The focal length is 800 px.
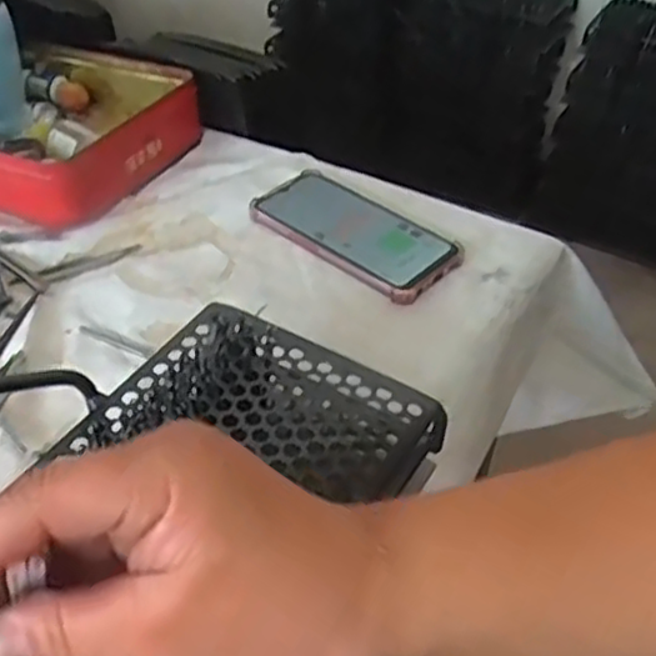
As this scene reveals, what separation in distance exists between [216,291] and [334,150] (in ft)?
4.221

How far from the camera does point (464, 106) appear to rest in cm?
156.9

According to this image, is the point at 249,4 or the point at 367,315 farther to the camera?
the point at 249,4

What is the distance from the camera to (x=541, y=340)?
2.260ft

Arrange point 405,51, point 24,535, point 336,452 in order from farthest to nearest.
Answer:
1. point 405,51
2. point 336,452
3. point 24,535

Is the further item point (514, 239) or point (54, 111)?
point (54, 111)

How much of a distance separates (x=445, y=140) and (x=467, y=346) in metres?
1.211

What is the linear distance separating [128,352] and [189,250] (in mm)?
115

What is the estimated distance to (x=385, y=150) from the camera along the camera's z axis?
176.8cm

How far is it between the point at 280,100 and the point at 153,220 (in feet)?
3.952

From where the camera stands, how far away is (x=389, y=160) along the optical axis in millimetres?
1784

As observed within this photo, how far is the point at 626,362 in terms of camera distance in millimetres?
688

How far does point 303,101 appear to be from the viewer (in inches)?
68.85

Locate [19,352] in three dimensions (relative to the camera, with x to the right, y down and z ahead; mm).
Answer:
(-199, 16, 518)

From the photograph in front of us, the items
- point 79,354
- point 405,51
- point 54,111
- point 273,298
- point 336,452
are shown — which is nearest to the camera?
point 336,452

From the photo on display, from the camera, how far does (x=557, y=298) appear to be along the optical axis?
0.672m

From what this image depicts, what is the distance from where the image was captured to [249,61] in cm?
76.3

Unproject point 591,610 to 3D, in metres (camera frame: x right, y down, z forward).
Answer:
(0.091, 0.097, 0.277)

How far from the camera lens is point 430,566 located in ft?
0.870

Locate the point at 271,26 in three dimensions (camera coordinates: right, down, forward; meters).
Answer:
(-0.114, -0.612, 1.631)

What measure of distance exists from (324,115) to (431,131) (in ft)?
0.822

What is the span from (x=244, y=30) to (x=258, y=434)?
4.933ft

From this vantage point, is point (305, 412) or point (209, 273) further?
point (209, 273)
